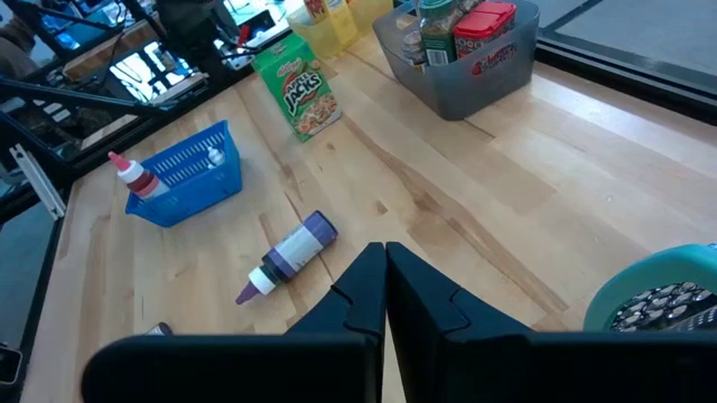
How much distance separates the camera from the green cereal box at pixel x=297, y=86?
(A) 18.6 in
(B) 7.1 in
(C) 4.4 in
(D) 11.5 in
(A)

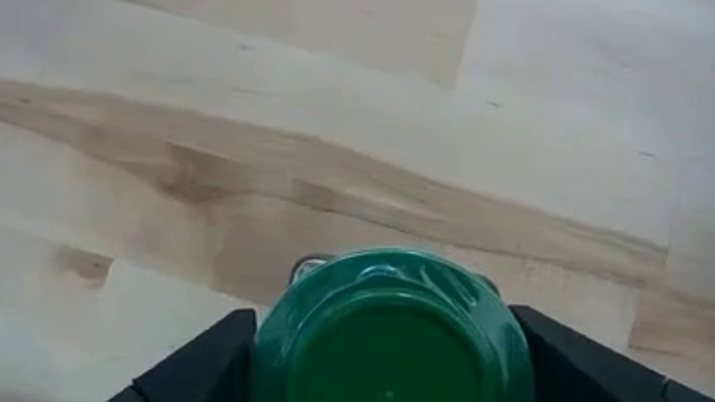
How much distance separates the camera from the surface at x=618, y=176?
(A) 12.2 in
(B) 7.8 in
(B)

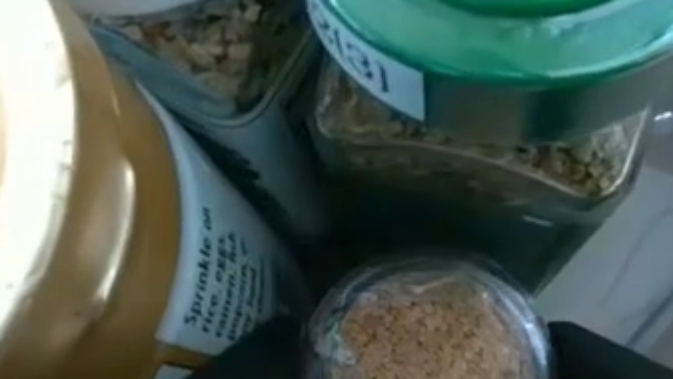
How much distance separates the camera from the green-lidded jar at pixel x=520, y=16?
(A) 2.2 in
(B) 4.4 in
(A)

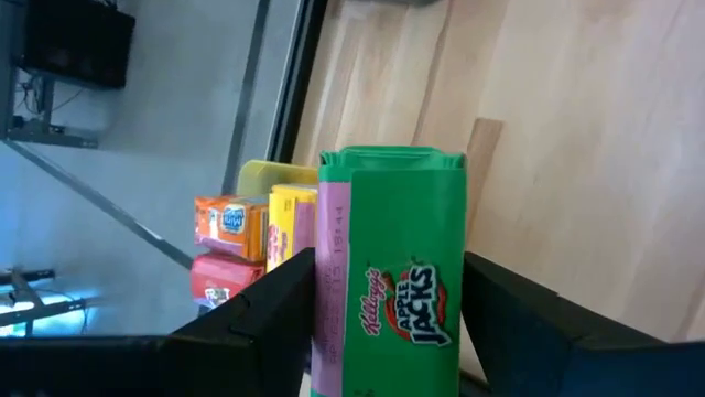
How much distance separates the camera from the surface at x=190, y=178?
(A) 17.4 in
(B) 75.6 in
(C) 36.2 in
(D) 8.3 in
(B)

